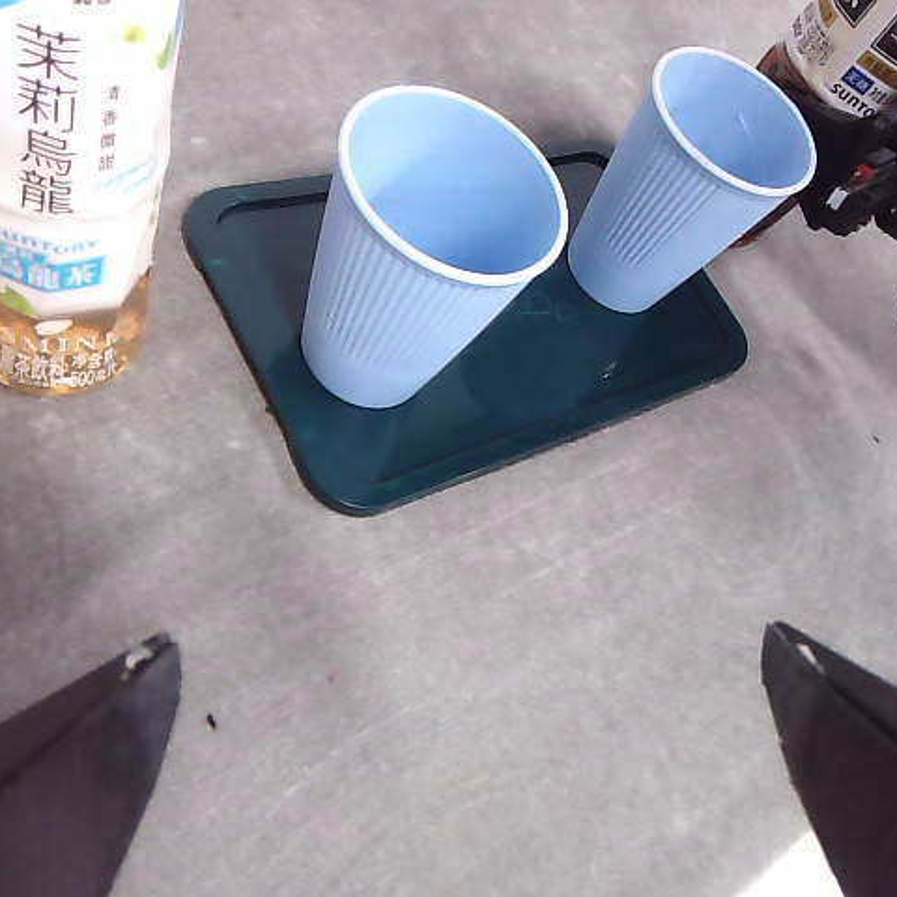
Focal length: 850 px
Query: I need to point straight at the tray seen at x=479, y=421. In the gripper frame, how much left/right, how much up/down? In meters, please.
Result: 0.001 meters to the right; 0.050 meters down
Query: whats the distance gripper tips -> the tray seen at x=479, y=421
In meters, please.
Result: 0.262 meters
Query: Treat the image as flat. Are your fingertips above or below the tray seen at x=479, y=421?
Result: below
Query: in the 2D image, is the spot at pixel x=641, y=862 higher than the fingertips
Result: no
